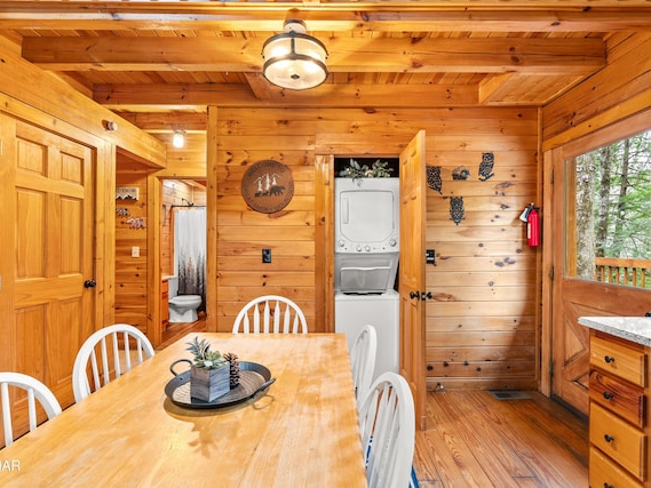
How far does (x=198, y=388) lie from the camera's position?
49.0 inches

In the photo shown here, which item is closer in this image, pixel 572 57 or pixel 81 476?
pixel 81 476

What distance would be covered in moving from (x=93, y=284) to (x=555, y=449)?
3.50 m

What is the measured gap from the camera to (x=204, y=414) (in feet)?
3.85

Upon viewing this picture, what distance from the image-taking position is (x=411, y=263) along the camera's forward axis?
279 cm

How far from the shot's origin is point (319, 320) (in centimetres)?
322

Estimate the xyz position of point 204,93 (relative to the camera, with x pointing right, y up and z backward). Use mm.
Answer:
(-1030, 1287, -3232)

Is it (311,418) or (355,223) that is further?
(355,223)

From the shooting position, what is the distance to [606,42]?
2464 millimetres

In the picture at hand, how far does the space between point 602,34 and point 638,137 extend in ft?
2.60

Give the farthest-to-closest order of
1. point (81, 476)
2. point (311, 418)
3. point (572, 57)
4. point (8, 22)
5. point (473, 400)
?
point (473, 400) > point (572, 57) > point (8, 22) > point (311, 418) > point (81, 476)

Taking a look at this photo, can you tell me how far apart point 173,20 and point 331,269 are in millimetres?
2037

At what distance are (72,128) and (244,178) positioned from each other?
1.30m

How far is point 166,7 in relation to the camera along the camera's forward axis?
1986 mm

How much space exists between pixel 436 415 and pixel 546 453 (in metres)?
0.73

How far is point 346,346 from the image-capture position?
1.90m

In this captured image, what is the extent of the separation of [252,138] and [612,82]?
264cm

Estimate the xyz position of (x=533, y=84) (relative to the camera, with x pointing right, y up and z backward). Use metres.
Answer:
(1.57, 1.21, -2.79)

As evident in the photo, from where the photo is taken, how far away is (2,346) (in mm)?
2306

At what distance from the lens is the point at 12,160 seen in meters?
2.37

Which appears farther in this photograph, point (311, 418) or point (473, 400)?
point (473, 400)

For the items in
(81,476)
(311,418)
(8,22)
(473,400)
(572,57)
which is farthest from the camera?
(473,400)

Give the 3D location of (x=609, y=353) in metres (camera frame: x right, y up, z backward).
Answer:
(1.19, -0.46, -1.54)
